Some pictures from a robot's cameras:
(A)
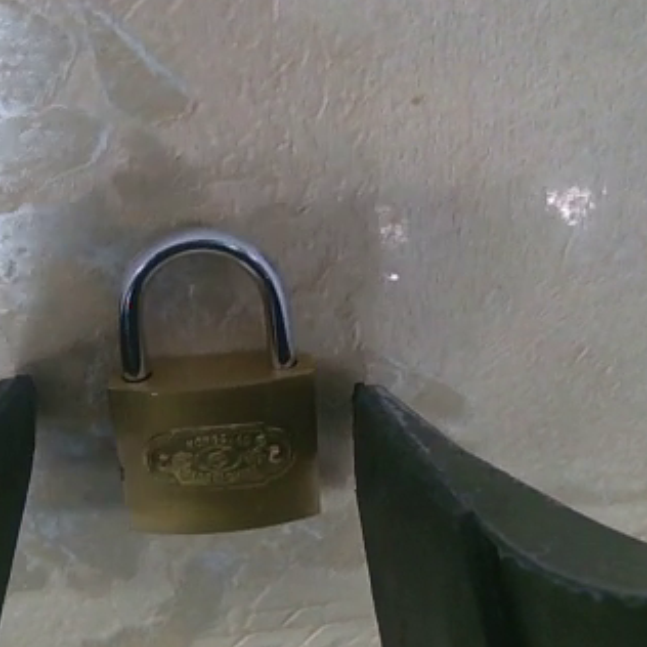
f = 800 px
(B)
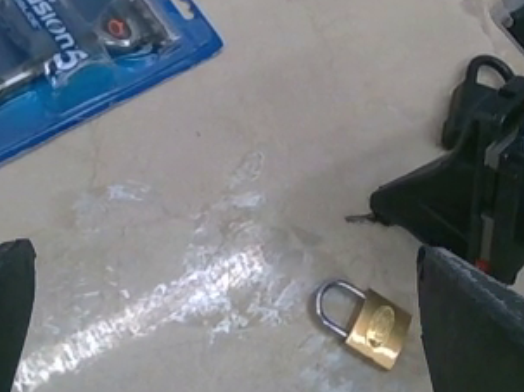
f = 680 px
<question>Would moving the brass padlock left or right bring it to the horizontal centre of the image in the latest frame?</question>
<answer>left</answer>
